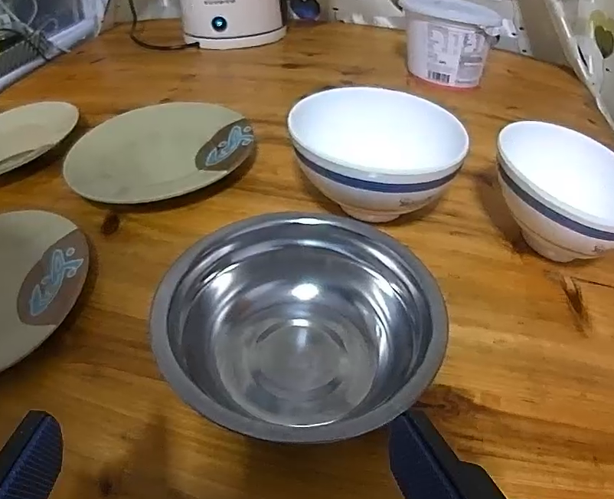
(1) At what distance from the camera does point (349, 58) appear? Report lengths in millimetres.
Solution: Looks like 552 mm.
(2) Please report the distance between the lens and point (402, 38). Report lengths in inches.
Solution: It's roughly 25.0 in from the lens.
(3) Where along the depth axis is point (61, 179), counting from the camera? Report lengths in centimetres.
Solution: It's roughly 34.7 cm from the lens.
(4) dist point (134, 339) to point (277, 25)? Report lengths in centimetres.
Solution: Around 50.8 cm.
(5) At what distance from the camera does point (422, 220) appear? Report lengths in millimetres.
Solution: 311 mm.
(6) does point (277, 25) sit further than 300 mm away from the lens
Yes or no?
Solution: yes
